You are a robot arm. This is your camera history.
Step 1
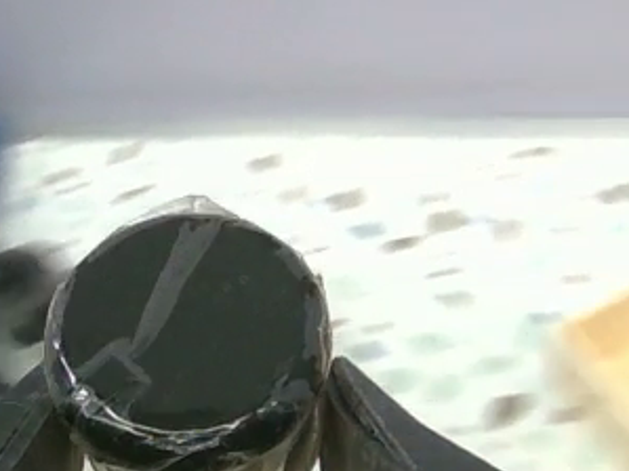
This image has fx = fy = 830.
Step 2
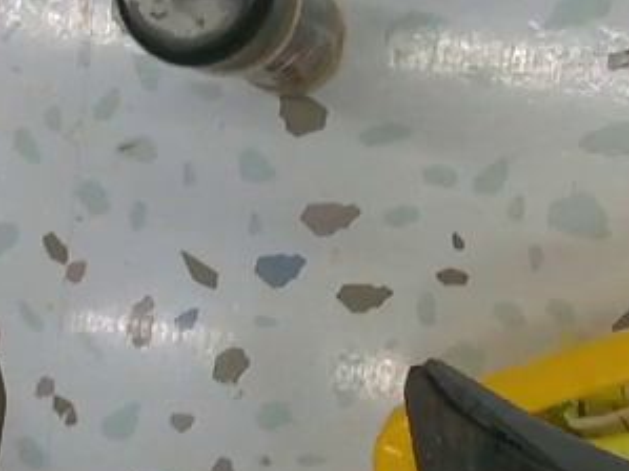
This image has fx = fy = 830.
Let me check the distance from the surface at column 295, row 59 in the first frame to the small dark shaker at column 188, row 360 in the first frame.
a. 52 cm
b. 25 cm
a
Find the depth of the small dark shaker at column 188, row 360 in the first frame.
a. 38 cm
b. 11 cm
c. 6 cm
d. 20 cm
b
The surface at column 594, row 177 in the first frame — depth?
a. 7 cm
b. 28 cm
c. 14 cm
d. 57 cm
d
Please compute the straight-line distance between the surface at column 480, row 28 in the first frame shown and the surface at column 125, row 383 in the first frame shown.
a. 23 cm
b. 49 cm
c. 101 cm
b
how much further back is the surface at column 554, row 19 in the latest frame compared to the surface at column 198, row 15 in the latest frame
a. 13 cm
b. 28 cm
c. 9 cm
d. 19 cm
c
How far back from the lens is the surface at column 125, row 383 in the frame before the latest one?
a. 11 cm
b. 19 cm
a
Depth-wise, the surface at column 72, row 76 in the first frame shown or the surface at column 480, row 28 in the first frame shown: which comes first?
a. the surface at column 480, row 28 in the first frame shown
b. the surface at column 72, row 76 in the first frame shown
a
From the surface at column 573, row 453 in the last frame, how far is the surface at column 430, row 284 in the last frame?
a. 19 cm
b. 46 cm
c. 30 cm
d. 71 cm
a
